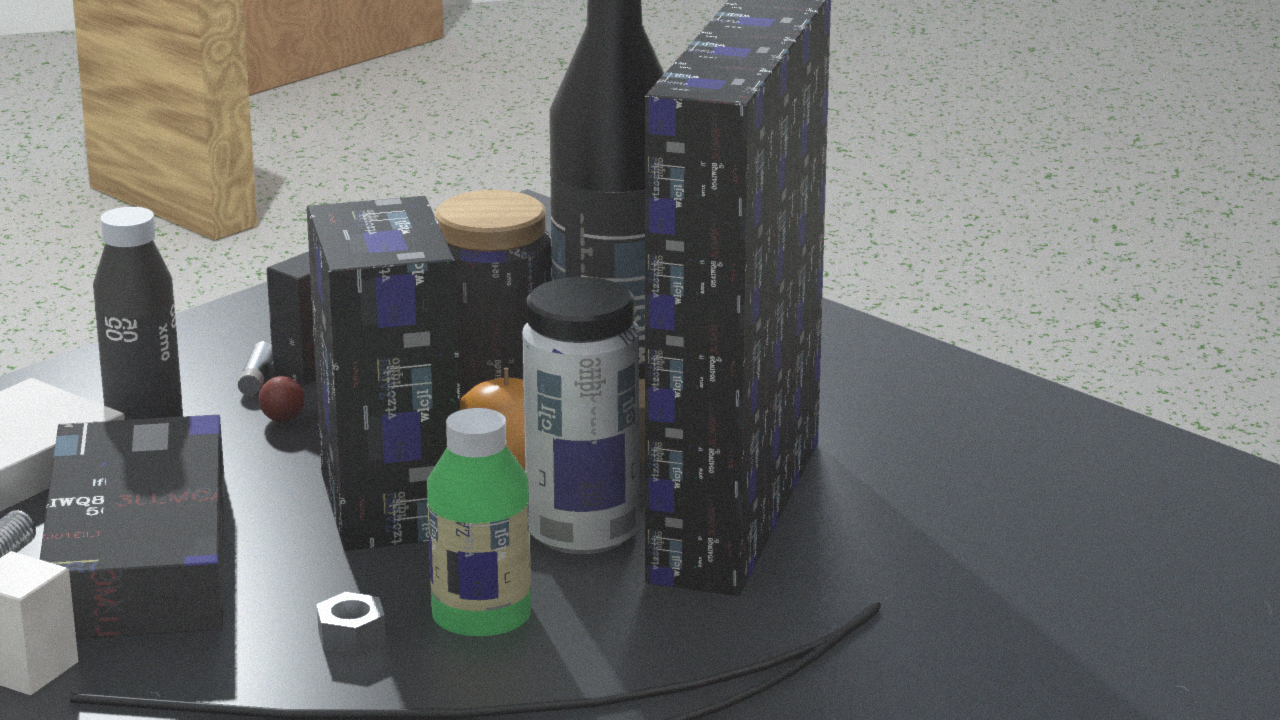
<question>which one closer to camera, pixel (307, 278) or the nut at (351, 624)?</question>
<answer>nut at (351, 624)</answer>
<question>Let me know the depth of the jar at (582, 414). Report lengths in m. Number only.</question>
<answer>1.43</answer>
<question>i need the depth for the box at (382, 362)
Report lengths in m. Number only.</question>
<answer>1.44</answer>
